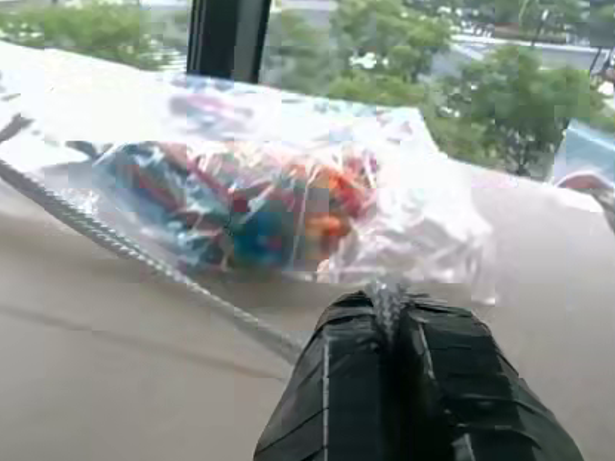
Distance of the surface at (335, 255) from the lens in mm? Digits only.
417
Quick sanity check: the surface at (460, 436) more than 87 millimetres out from the camera?
No
What's the 3D distance the surface at (461, 411) to the surface at (335, 255) in mm? Digits only.
355
How far apart are the surface at (460, 436) and the surface at (169, 197) in real space, point to point in mm? Digits only.
367
